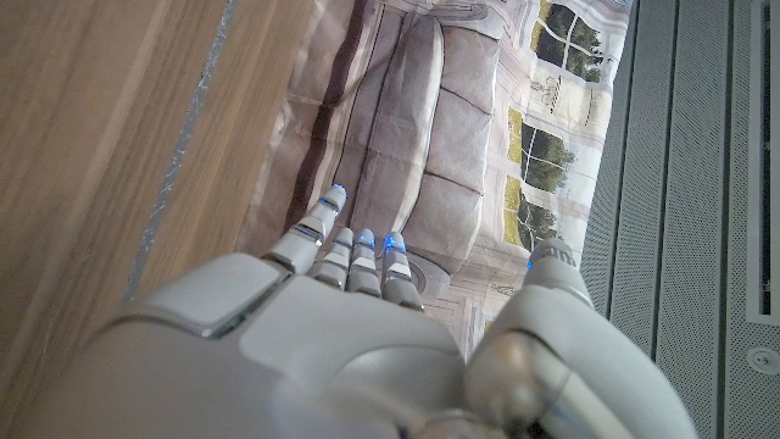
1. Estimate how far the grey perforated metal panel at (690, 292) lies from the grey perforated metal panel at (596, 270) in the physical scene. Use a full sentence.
The 3D distance between the grey perforated metal panel at (596, 270) and the grey perforated metal panel at (690, 292) comes to 33.9cm.
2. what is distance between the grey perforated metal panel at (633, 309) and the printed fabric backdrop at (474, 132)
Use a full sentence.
The distance of the grey perforated metal panel at (633, 309) from the printed fabric backdrop at (474, 132) is about 115.1cm.
